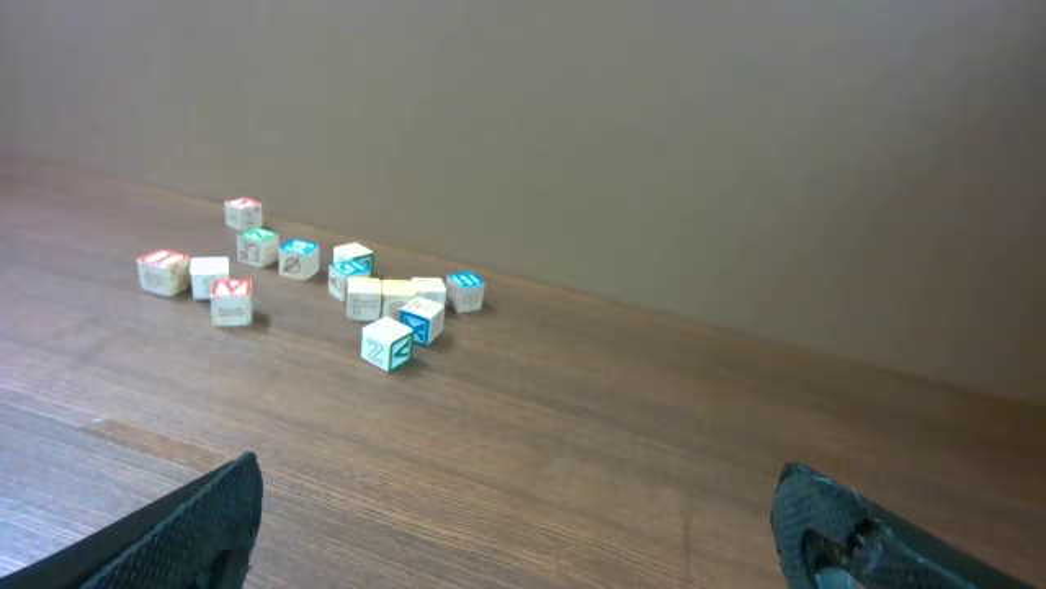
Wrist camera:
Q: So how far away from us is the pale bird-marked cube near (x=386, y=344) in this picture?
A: Looking through the camera, the pale bird-marked cube near (x=386, y=344) is about 420 millimeters away.
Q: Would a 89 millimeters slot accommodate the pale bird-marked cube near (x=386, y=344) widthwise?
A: yes
